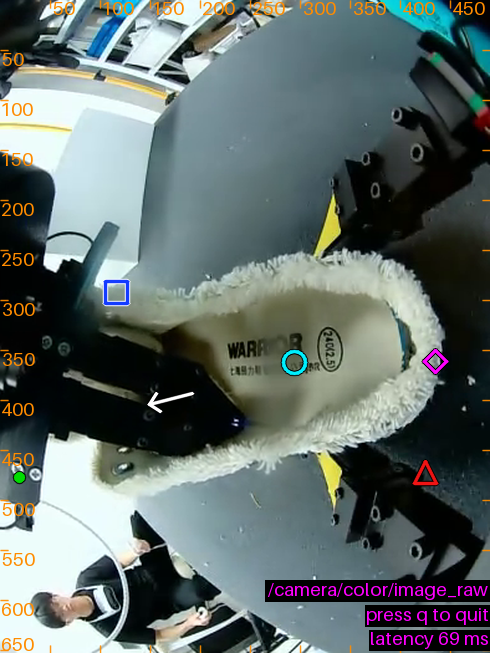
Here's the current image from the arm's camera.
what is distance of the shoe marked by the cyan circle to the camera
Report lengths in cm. Close to 11 cm.
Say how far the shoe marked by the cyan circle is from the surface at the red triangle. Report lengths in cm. About 8 cm apart.
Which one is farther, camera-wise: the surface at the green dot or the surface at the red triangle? That's the surface at the red triangle.
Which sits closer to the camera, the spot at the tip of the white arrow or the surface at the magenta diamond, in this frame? The surface at the magenta diamond, I think.
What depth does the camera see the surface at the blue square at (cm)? The depth is 10 cm.
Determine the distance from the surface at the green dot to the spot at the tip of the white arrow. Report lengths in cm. Close to 6 cm.
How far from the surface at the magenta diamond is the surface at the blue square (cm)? ~12 cm
